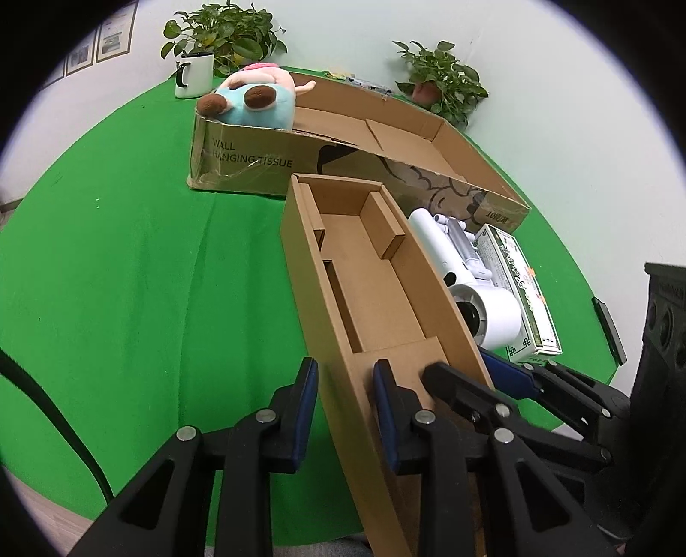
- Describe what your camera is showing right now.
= Black gripper jaws are around the side of a long open cardboard box on a green-covered table, with another open box, a plush toy, a mug, potted plants and some white items further back.
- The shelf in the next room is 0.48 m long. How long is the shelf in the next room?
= 0.48 m long.
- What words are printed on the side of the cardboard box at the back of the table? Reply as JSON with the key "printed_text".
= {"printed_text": "WALL HANGING TISSUE"}
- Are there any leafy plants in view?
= Yes, there are leafy green plants at the back of the table.
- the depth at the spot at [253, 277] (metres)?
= 0.176
